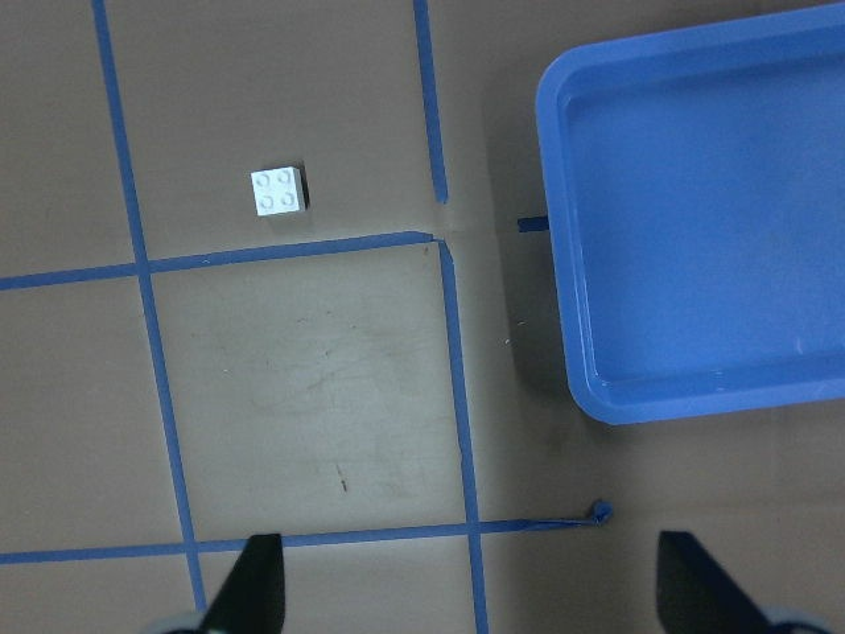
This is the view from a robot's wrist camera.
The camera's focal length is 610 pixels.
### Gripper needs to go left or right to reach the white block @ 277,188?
I'm going with left.

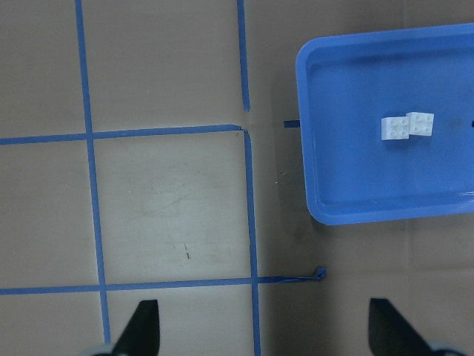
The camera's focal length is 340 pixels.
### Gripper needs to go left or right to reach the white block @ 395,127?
I'm going with right.

